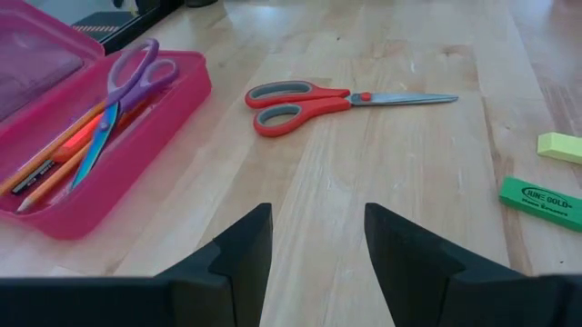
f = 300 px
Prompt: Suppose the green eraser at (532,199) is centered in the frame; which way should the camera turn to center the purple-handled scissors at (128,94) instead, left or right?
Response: Left

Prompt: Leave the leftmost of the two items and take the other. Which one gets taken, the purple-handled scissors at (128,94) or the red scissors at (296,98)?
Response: The red scissors

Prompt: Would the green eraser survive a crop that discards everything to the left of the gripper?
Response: Yes

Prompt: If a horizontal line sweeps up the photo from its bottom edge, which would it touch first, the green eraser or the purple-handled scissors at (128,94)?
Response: The green eraser

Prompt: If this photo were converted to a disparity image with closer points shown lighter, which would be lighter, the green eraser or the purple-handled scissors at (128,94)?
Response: The green eraser

